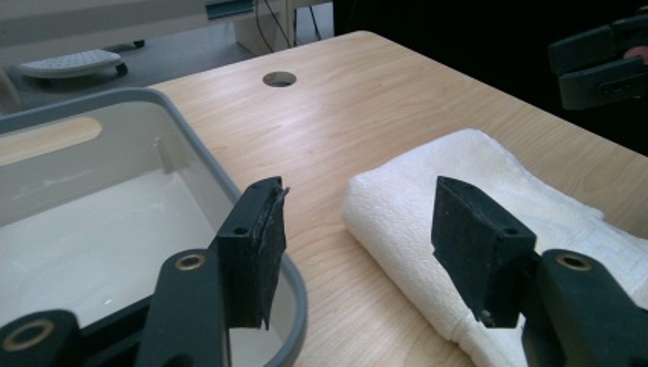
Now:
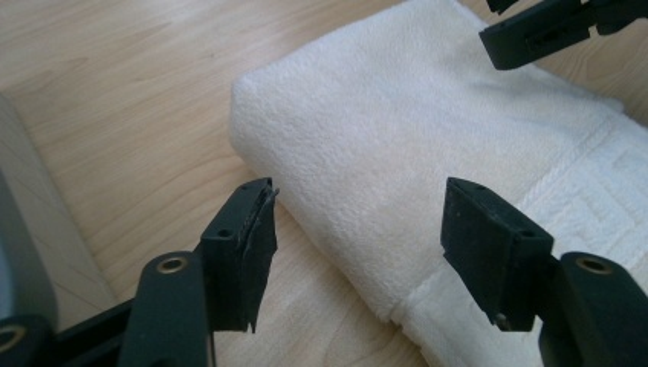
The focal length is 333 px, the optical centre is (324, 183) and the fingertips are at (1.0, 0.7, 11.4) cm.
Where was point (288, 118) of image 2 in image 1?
[388, 206]
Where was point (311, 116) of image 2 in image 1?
[403, 206]
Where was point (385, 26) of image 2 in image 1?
[442, 150]
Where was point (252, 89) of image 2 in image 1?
[364, 185]
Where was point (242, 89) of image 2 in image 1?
[356, 184]
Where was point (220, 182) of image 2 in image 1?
[326, 241]
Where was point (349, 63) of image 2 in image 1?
[423, 174]
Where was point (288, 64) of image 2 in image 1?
[385, 172]
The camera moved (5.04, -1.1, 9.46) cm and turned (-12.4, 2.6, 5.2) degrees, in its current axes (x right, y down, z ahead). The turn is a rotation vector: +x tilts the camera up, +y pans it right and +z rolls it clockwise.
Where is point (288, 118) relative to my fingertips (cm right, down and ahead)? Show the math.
Same point in image 1: (388, 206)
Lens distortion: small
Corrected for the turn = (388, 206) rotated by (12.4, -2.6, -5.2) degrees = (372, 128)
Shift in x = 372 - 288 = 84 px
Pixels from centre = 372 - 324 = 48 px
Depth = (focal length * move right - pixels from centre * move ahead) / shift = (333 * 5.04 - 48 * 9.46) / 84 = (1678.32 - 454.08) / 84 = 1224.24 / 84 = 14.6 cm
Right of the camera = (x - centre x) * depth / focal length = (288 - 324) * 14.6 / 333 = -1.6 cm
Down from the camera = (y - centre y) * depth / focal length = (118 - 183) * 14.6 / 333 = -2.8 cm
From the fingertips = (right, down, depth) - fingertips = (-1.6, -2.8, 14.6) - (1.0, 0.7, 11.4) = (-2.6, -3.5, 3.2) cm
Between the fingers? no
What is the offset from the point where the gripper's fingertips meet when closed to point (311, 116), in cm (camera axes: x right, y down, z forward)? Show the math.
Same point in image 1: (403, 206)
Lens distortion: small
Corrected for the turn = (403, 206) rotated by (12.4, -2.6, -5.2) degrees = (386, 127)
Shift in x = 386 - 311 = 75 px
Pixels from centre = 386 - 324 = 62 px
Depth = (focal length * move right - pixels from centre * move ahead) / shift = (333 * 5.04 - 62 * 9.46) / 75 = (1678.32 - 586.52) / 75 = 1091.8 / 75 = 14.6 cm
Right of the camera = (x - centre x) * depth / focal length = (311 - 324) * 14.6 / 333 = -0.6 cm
Down from the camera = (y - centre y) * depth / focal length = (116 - 183) * 14.6 / 333 = -2.9 cm
From the fingertips = (right, down, depth) - fingertips = (-0.6, -2.9, 14.6) - (1.0, 0.7, 11.4) = (-1.6, -3.6, 3.2) cm
Between the fingers? no
